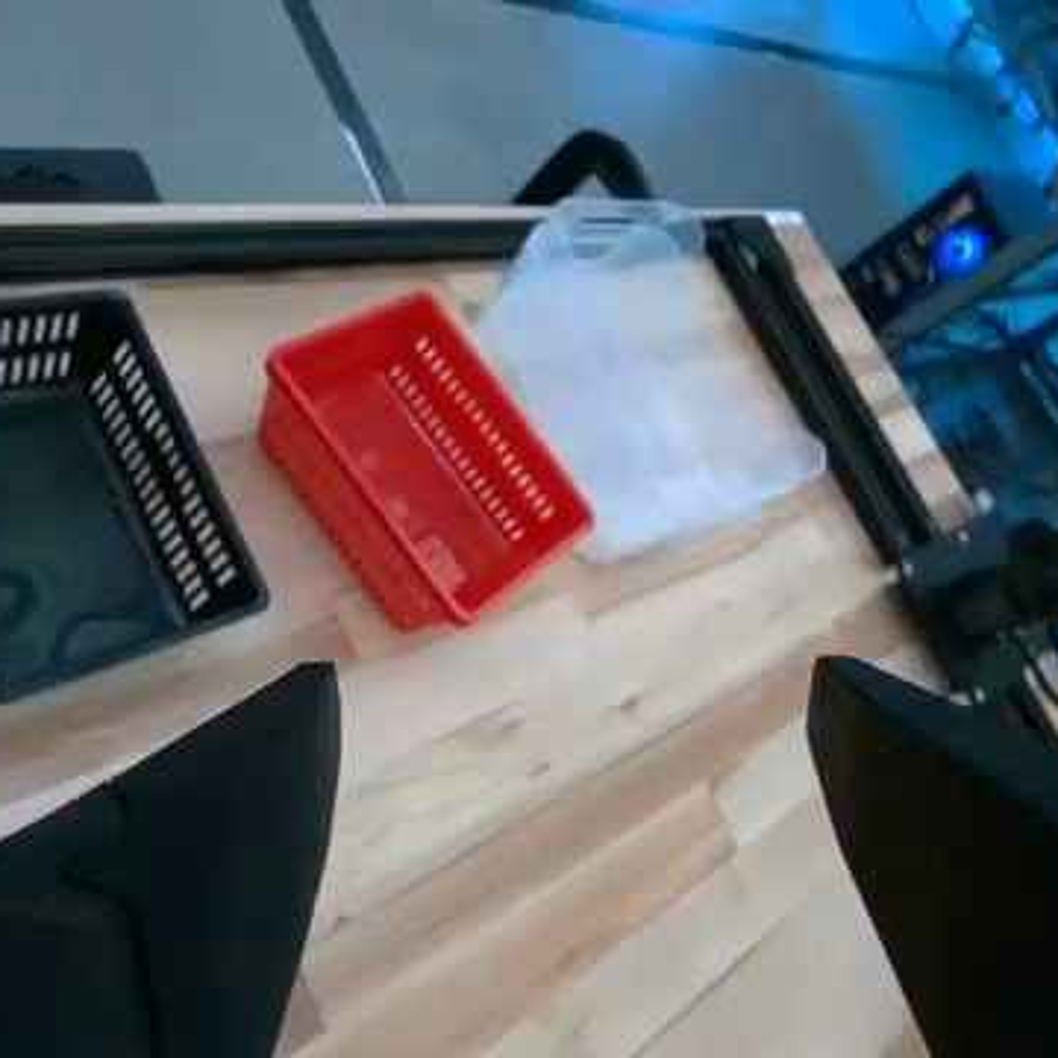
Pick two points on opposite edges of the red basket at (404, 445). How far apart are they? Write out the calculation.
Actual size ≈ 12.1 cm
Opposite edges: (323, 522), (505, 388)
Size in pixels = sqrt((505 - 323)^2 + (522 - 388)^2) = 226 px
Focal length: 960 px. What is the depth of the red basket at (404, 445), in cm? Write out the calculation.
Depth = focal length * actual size / size in pixels = 960 * 12.1 / 226 = 51.4 cm
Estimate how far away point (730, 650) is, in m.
0.618
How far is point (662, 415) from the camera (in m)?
0.676
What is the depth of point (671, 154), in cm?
274.9
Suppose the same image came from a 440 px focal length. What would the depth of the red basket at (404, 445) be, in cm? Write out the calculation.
Depth = focal length * actual size / size in pixels = 440 * 12.1 / 226 = 23.6 cm
